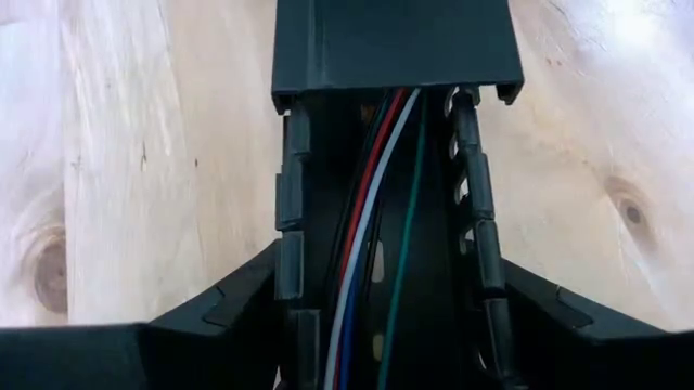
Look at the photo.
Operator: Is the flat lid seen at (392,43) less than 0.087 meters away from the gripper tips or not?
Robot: yep
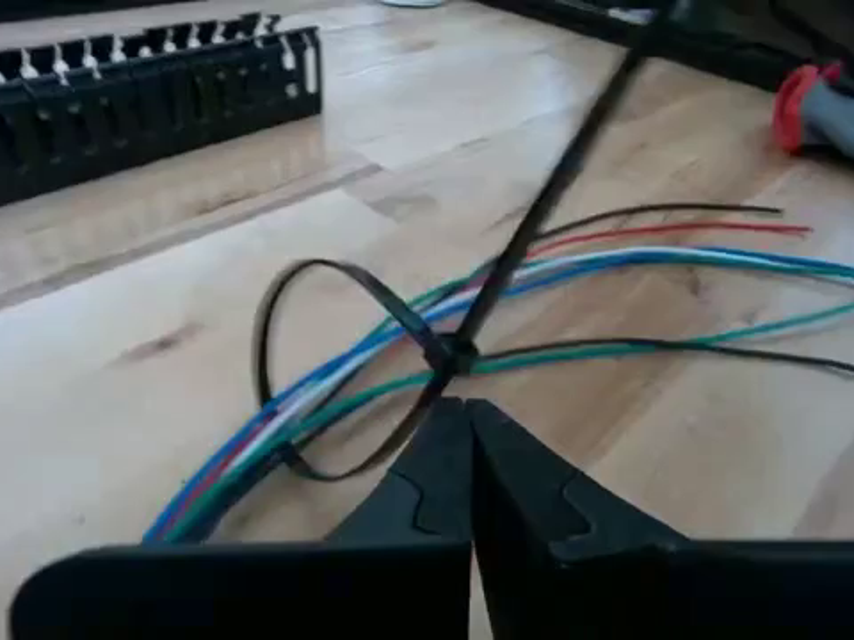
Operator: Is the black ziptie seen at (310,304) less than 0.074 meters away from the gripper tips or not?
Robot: nope
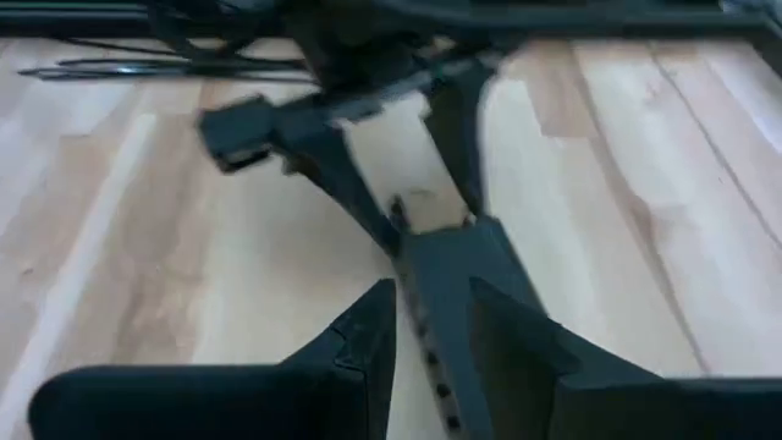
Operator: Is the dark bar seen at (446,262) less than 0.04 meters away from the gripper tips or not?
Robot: nope
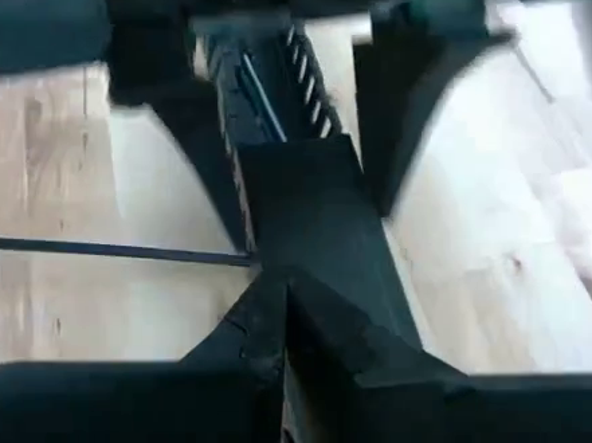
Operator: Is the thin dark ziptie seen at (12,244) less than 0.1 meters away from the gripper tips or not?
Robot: nope
